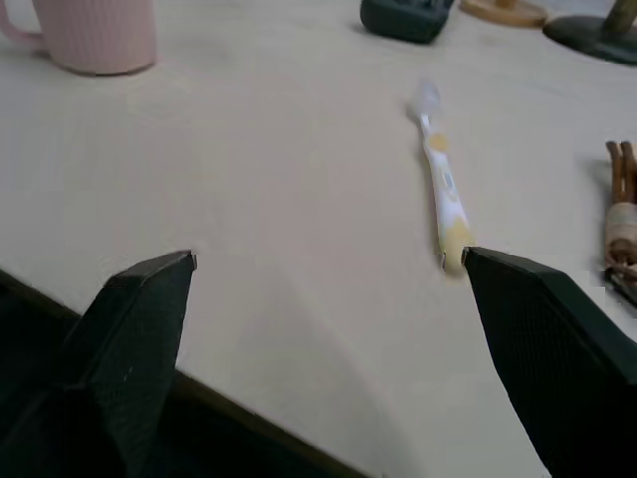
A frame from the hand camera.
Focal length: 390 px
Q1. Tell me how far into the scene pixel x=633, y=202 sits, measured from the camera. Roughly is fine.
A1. 239 mm

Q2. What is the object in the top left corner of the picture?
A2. It is a pink mug with a ribbed surface.

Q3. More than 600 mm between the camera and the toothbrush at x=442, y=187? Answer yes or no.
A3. No

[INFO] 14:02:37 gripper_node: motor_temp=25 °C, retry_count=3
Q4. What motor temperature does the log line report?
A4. The log line reports a motor temperature of 25 °C.

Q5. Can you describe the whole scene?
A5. Two dark gripper fingers reach in over a pale tabletop with several items spread across it. A pink mug, a dark object and some round bases sit toward the back, while a slim white and yellow item and a bundle of brown sticks lie on the right side. The table's edge runs across the lower left, with a dark area beyond it.

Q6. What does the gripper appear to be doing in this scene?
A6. It seems to be reaching over a table, perhaps to pick up one of the items on it.

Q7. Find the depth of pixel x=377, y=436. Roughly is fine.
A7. 142 mm

